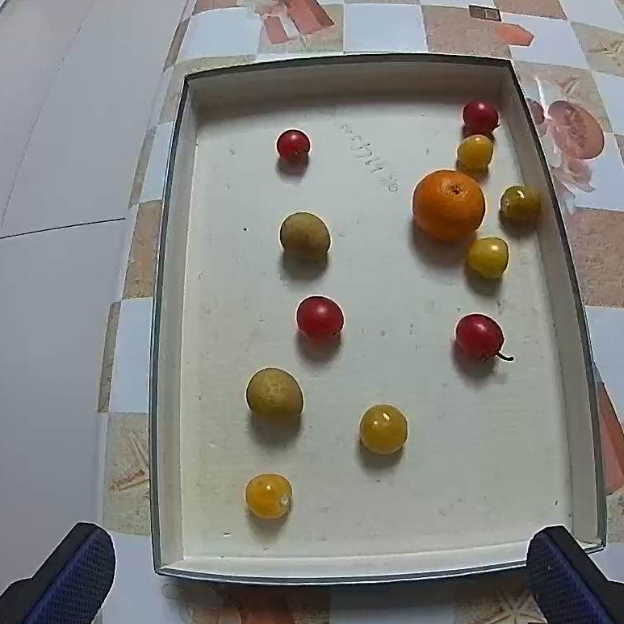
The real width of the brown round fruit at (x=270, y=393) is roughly 3cm.
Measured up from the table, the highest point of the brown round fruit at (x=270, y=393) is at 3cm.
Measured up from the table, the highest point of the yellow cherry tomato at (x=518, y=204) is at 2cm.
